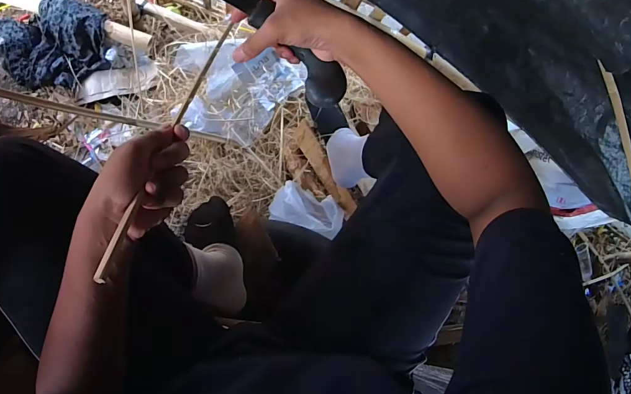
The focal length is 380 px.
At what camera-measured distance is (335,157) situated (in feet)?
2.818

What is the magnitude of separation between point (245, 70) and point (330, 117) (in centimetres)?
37.6

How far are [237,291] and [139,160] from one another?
1.333 feet

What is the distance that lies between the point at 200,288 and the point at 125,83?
35.02 inches

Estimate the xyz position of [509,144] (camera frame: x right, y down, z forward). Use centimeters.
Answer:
(19.5, -3.9, 34.1)

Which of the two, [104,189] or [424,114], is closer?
[104,189]

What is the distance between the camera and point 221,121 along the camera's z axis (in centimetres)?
109.3

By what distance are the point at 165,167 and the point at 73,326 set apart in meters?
0.186

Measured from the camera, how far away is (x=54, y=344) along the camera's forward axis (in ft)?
0.988

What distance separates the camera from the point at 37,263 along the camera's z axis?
36.1 cm

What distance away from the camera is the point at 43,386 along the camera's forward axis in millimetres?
296

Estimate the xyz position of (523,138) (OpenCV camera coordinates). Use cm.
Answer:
(64.3, -13.3, 102.9)

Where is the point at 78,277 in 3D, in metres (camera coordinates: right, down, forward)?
(-0.210, 0.085, 0.301)

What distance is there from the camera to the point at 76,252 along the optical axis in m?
0.300

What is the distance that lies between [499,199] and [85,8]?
1290mm

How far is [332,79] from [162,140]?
0.622 feet

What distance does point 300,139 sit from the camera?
3.184 feet

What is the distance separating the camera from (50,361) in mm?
299

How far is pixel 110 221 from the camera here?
30.1 cm
